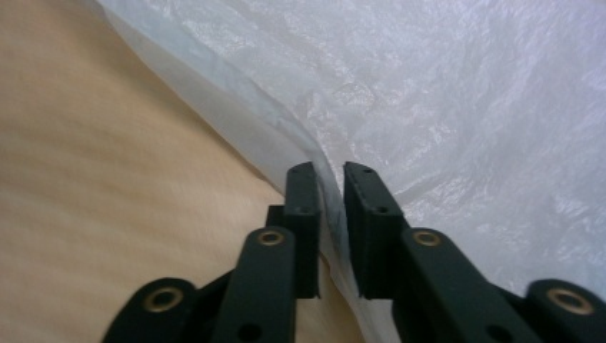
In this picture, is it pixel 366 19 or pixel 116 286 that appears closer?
pixel 116 286

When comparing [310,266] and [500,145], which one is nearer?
[310,266]

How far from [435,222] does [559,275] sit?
0.165 ft

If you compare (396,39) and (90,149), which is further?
(396,39)

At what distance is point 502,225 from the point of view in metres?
0.130

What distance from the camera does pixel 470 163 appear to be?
140 millimetres

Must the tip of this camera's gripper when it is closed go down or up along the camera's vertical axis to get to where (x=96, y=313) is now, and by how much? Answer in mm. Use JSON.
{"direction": "down", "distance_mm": 36}

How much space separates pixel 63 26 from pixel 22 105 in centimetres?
4.8

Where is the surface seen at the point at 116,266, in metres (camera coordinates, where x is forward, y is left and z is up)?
(0.102, 0.062, -0.031)

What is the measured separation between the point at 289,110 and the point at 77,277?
9.6cm

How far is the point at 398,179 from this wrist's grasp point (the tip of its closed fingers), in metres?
0.037

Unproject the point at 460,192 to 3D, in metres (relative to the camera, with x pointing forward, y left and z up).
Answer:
(0.134, -0.069, -0.009)

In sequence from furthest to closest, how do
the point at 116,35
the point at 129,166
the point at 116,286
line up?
1. the point at 116,35
2. the point at 129,166
3. the point at 116,286

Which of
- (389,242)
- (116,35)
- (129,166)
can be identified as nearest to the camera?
(389,242)

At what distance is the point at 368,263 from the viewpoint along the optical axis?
78mm

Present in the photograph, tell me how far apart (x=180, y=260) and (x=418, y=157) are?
4.09 inches

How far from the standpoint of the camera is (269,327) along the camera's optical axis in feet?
0.163

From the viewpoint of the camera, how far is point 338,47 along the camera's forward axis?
150mm

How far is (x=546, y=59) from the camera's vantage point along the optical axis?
0.549 feet

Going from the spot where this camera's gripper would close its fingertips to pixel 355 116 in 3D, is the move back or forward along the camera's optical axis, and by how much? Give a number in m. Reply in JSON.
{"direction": "forward", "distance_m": 0.026}

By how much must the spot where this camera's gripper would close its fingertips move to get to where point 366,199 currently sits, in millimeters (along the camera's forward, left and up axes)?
(-31, -8, 1)

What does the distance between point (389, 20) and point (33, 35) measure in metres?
0.177

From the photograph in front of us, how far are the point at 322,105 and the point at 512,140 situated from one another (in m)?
0.096

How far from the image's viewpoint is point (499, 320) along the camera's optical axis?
5.2cm

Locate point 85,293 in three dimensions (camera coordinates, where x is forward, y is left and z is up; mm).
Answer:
(98, 69, -39)

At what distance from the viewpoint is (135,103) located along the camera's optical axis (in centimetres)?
13.5

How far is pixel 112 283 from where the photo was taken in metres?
0.100
